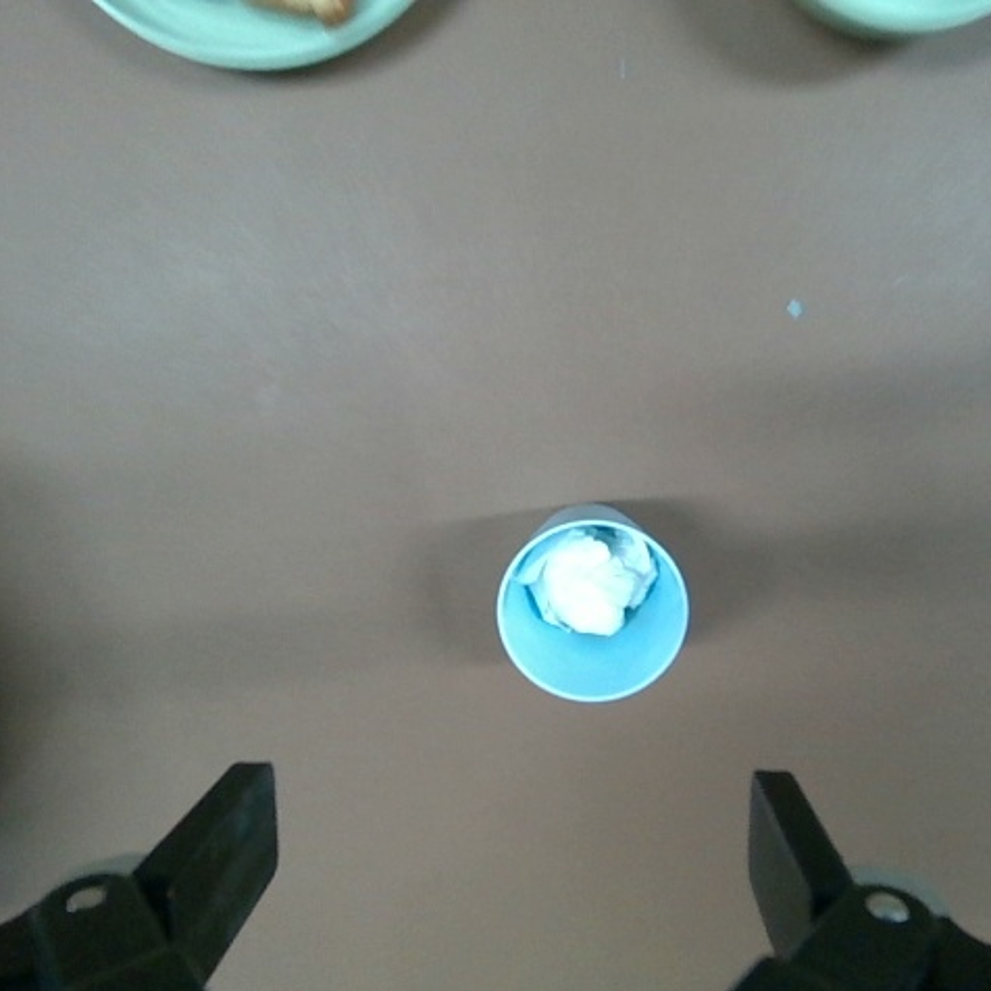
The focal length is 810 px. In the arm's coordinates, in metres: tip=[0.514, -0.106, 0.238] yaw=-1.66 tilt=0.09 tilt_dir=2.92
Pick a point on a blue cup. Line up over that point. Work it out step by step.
Blue cup: pixel (579, 667)
Where the gripper would land: (547, 567)
Gap right in the picture ≈ 0.014 m
Gap up in the picture ≈ -0.043 m
Picture right, in the arm's axes = (cos(yaw), sin(yaw)) = (cos(-1.66), sin(-1.66)) = (-0.089, -0.996)
Picture up, in the arm's axes = (-sin(yaw), cos(yaw)) = (0.996, -0.089)
Move = gap right * picture right + gap up * picture up = 0.014 * (-0.089, -0.996) + (-0.043) * (0.996, -0.089) = (-0.044, -0.010) m
Goal = tip + move = (0.514, -0.106) + (-0.044, -0.010) = (0.470, -0.116) m
Distance to move = sqrt((-0.044)^2 + (-0.010)^2) = 0.045 m
Lined up before the move (within 0.02 m)? 0.045 >= 0.02, so no
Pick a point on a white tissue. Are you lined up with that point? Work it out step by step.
White tissue: pixel (592, 573)
Where the gripper would land: (547, 567)
Gap right in the picture ≈ 0.019 m
Gap up in the picture ≈ -0.002 m
Picture right, in the arm's axes = (cos(yaw), sin(yaw)) = (cos(-1.66), sin(-1.66)) = (-0.089, -0.996)
Picture up, in the arm's axes = (-sin(yaw), cos(yaw)) = (0.996, -0.089)
Move = gap right * picture right + gap up * picture up = 0.019 * (-0.089, -0.996) + (-0.002) * (0.996, -0.089) = (-0.004, -0.019) m
Goal = tip + move = (0.514, -0.106) + (-0.004, -0.019) = (0.510, -0.125) m
Distance to move = sqrt((-0.004)^2 + (-0.019)^2) = 0.019 m
Lined up (within 0.02 m)? 0.019 < 0.02, so yes
